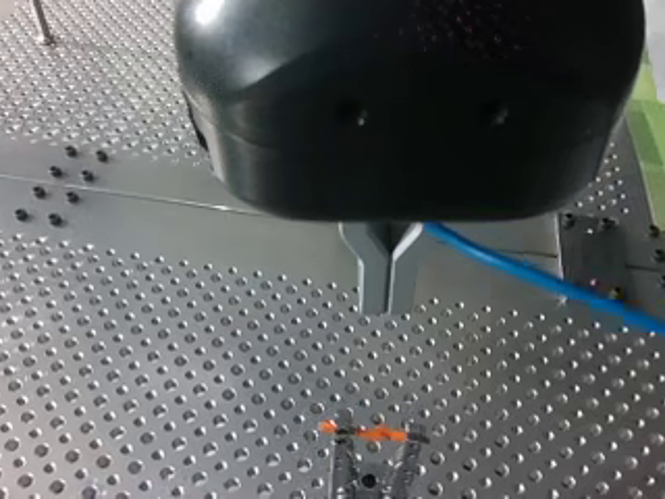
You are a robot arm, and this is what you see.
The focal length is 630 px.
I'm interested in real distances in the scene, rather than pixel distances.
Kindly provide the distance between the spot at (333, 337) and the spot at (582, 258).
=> The segment joining the spot at (333, 337) and the spot at (582, 258) has a length of 21.8 cm.
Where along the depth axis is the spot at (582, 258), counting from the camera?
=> The spot at (582, 258) has a depth from the camera of 51.4 cm.
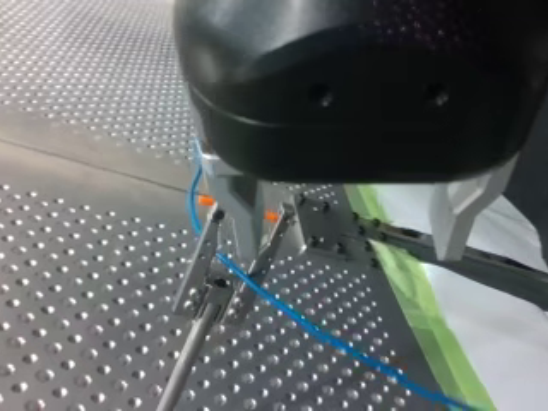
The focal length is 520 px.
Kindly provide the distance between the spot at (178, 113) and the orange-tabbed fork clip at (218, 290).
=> The segment joining the spot at (178, 113) and the orange-tabbed fork clip at (218, 290) has a length of 47.7 cm.
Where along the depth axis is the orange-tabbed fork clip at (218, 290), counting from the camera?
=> The orange-tabbed fork clip at (218, 290) has a depth from the camera of 22.0 cm.
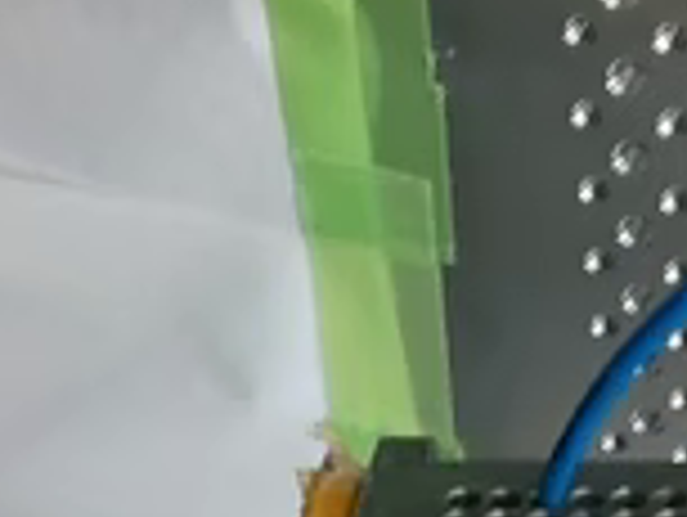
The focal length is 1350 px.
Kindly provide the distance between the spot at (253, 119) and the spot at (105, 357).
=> The segment joining the spot at (253, 119) and the spot at (105, 357) has a length of 12.6 cm.
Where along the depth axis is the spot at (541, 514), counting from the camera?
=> The spot at (541, 514) has a depth from the camera of 10.5 cm.
